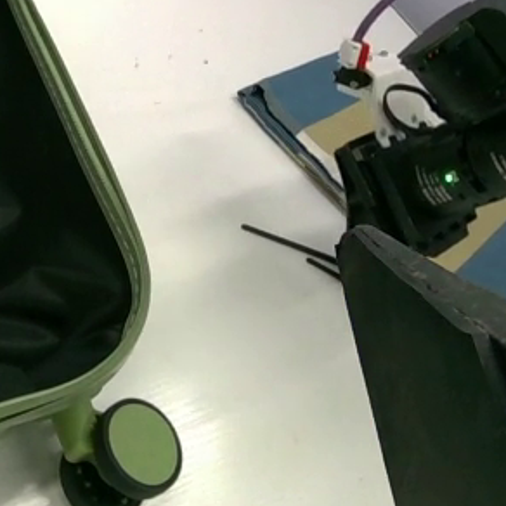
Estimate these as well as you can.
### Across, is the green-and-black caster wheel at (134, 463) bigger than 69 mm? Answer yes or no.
No.

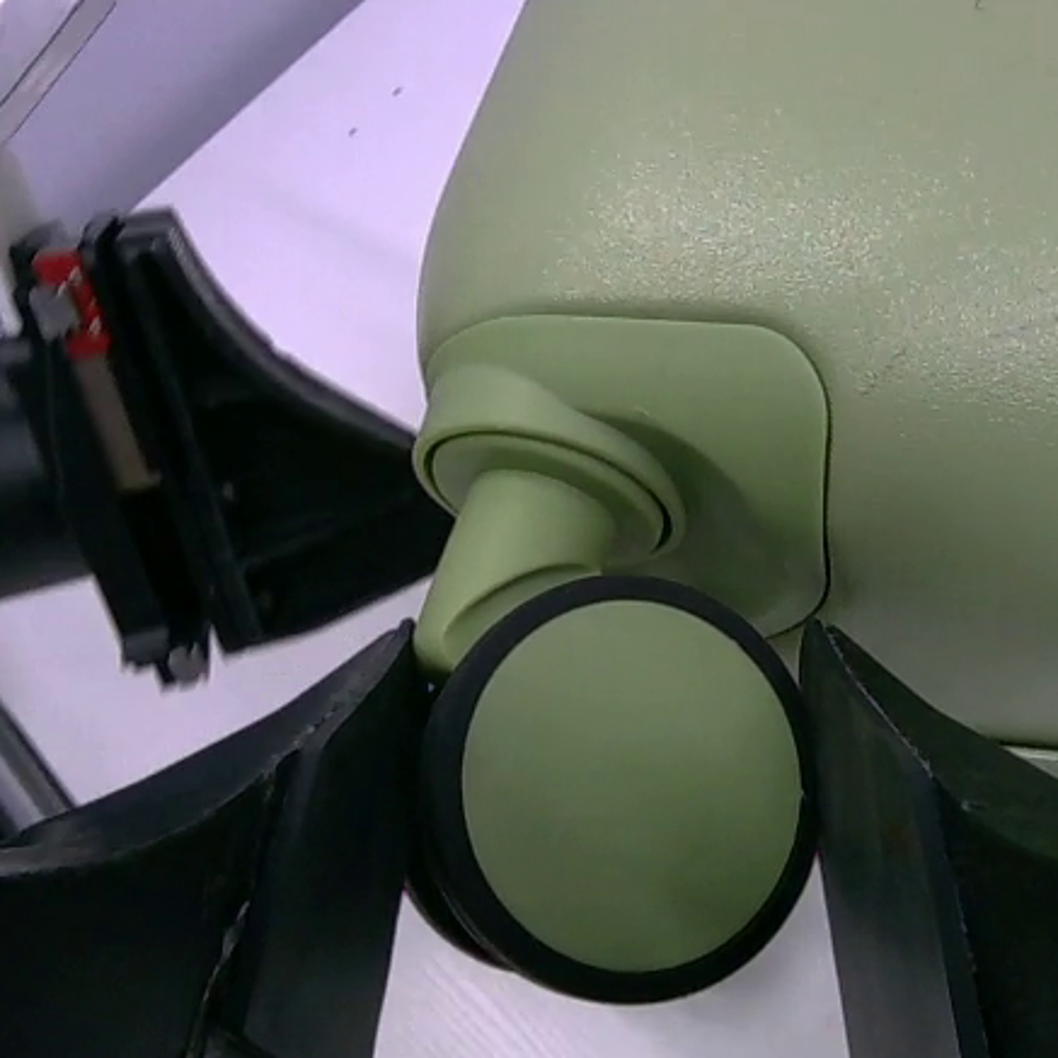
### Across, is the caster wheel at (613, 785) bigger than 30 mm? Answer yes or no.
Yes.

